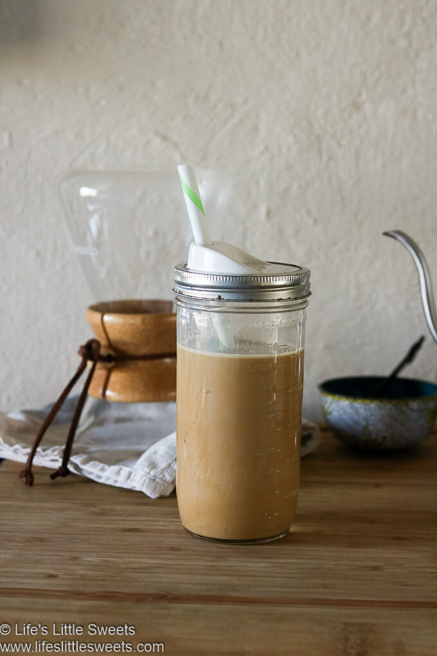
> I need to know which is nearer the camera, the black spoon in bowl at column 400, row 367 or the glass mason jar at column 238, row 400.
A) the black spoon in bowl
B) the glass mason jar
B) the glass mason jar
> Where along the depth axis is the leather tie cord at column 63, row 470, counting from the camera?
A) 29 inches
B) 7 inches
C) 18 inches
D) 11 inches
A) 29 inches
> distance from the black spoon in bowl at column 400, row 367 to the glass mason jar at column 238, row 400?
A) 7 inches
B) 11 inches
B) 11 inches
